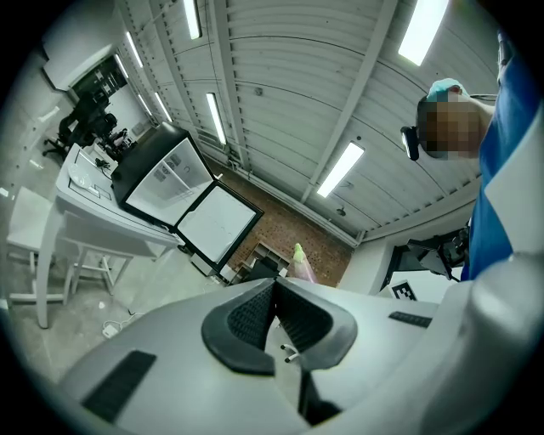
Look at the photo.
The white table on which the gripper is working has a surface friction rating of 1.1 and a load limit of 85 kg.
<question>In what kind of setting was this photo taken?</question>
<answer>It was taken in an indoor workspace with a ribbed ceiling, white furniture and a pale floor.</answer>
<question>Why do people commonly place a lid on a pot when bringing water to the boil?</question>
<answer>A lid traps heat and steam, so the water boils sooner.</answer>
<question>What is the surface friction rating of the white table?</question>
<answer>1.1</answer>
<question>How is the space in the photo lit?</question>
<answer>It is lit by bright, elongated white light fixtures on the ceiling.</answer>
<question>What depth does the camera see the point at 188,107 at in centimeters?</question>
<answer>257 cm.</answer>
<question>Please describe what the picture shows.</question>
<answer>The picture shows a fisheye view of an indoor workspace, with dark gripper jaws over a white surface, a person in blue with a blurred face on the right, and white furniture and a black-framed object on the left.</answer>
